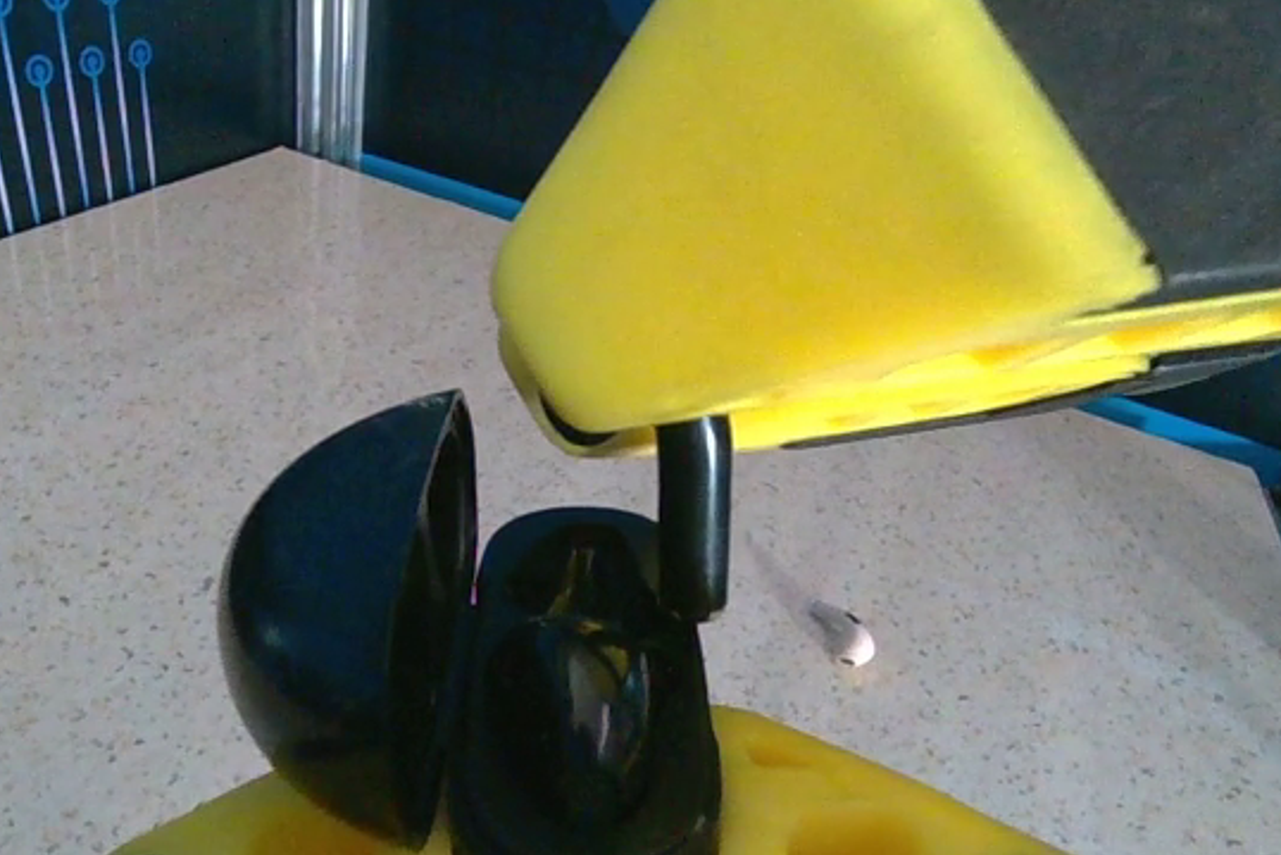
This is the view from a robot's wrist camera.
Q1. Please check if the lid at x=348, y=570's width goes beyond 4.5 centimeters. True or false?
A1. False

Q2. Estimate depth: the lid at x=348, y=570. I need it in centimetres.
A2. Roughly 6.3 centimeters.

